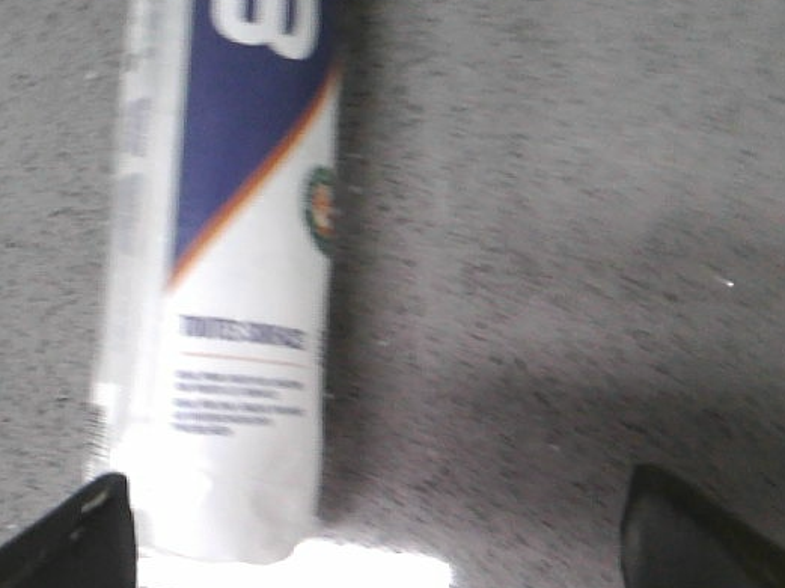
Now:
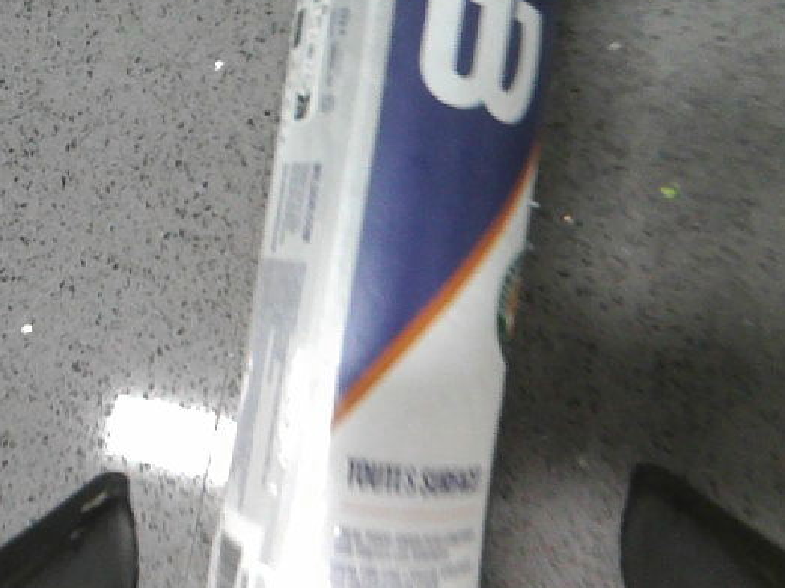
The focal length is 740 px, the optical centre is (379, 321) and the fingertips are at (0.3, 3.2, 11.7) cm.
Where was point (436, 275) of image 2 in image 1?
[243, 171]
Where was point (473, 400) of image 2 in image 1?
[288, 272]
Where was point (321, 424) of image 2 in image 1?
[155, 289]
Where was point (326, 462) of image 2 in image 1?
[162, 319]
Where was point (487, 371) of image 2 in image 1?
[300, 252]
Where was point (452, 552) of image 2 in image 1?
[284, 395]
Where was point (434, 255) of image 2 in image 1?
[240, 156]
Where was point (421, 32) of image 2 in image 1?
out of view
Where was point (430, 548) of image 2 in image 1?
[261, 388]
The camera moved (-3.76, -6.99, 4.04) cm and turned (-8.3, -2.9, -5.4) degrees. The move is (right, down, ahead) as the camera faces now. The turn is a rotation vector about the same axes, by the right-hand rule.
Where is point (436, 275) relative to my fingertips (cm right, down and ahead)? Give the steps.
Same point in image 1: (243, 171)
Lens distortion: small
With the camera's turn undone = (243, 171) rotated by (8.3, 2.9, 5.4) degrees = (297, 46)
Disparity in y = 46 − 275 = -229 px
Pixels from centre = 46 − 321 = -275 px
Depth = (focal length × move down − pixels from centre × move ahead) / disparity = (740 × (-6.99) − (-275) × 4.04) / (-229) = (-5172.6 − (-1111)) / (-229) = -4061.6 / (-229) = 17.7 cm
Right of the camera = (x − centre x) × depth / focal length = (436 − 379) × 17.7 / 740 = 1.4 cm
Down from the camera = (y − centre y) × depth / focal length = (275 − 321) × 17.7 / 740 = -1.1 cm
Offset = (right, down, depth) − fingertips = (1.4, -1.1, 17.7) − (0.3, 3.2, 11.7) = (1.1, -4.3, 6.0) cm
If I closed now, would that point be between the fingertips? no
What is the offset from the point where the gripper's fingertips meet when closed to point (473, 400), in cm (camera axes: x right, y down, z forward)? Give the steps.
Same point in image 1: (288, 272)
Lens distortion: small
With the camera's turn undone = (288, 272) rotated by (8.3, 2.9, 5.4) degrees = (335, 156)
Disparity in y = 156 − 400 = -244 px
Pixels from centre = 156 − 321 = -165 px
Depth = (focal length × move down − pixels from centre × move ahead) / disparity = (740 × (-6.99) − (-165) × 4.04) / (-244) = (-5172.6 − (-666.6)) / (-244) = -4506 / (-244) = 18.5 cm
Right of the camera = (x − centre x) × depth / focal length = (473 − 379) × 18.5 / 740 = 2.4 cm
Down from the camera = (y − centre y) × depth / focal length = (400 − 321) × 18.5 / 740 = 2.0 cm
Offset = (right, down, depth) − fingertips = (2.4, 2.0, 18.5) − (0.3, 3.2, 11.7) = (2.1, -1.2, 6.8) cm
If I closed now, would that point be between the fingertips? no
